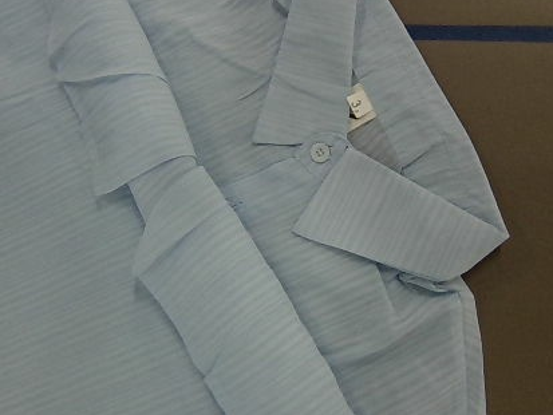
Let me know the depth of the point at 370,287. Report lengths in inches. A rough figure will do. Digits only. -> 14
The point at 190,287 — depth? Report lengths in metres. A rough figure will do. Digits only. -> 0.36
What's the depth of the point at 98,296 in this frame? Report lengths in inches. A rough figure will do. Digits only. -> 15
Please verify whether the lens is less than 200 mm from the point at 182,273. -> no
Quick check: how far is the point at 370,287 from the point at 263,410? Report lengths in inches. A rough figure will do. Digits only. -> 4
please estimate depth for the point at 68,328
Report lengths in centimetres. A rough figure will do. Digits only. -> 39
